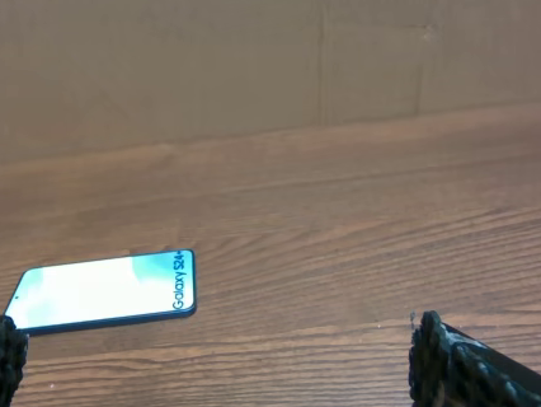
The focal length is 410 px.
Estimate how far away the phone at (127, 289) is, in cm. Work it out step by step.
Actual size: about 15.7 cm
Edges: (9, 304), (194, 281)
Apparent size = sqrt((194 - 9)^2 + (304 - 281)^2) = 186 px
Depth = focal length * actual size / apparent size = 410 * 15.7 / 186 = 34.6 cm
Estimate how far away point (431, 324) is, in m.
0.09
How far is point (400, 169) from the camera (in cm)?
48.1
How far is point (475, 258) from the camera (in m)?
0.34
